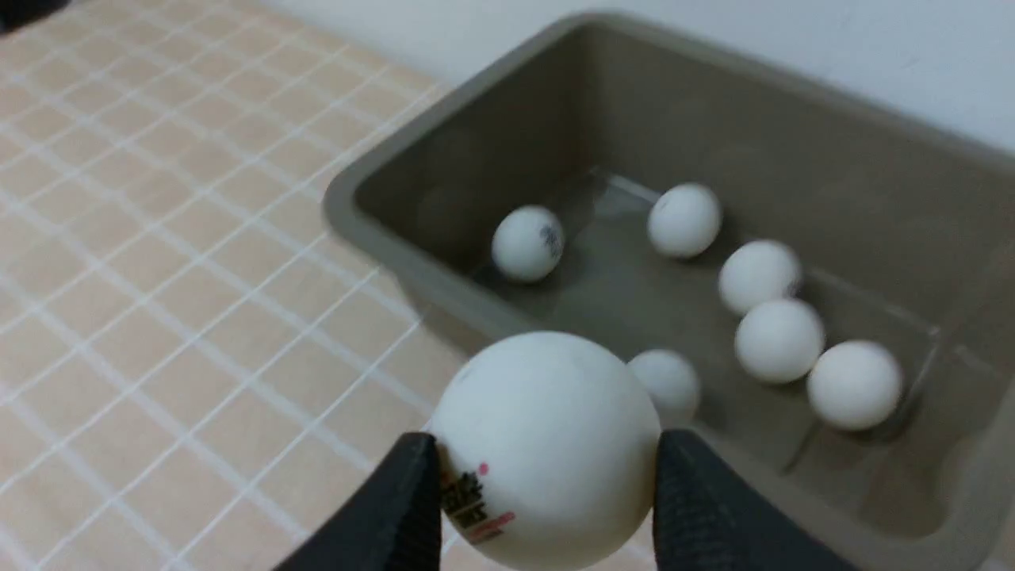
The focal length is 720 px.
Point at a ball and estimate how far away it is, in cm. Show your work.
Position in the image: (780, 331)
Opposite edges: (779, 300), (779, 383)
Apparent size = 383 − 300 = 83 px
Physical size ≈ 4.1 cm
Distance from the camera = focal length × physical size ÷ apparent size = 720 × 4.1 ÷ 83 = 35.6 cm
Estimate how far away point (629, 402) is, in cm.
11.7
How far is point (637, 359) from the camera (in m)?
0.344
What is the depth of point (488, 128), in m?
0.407
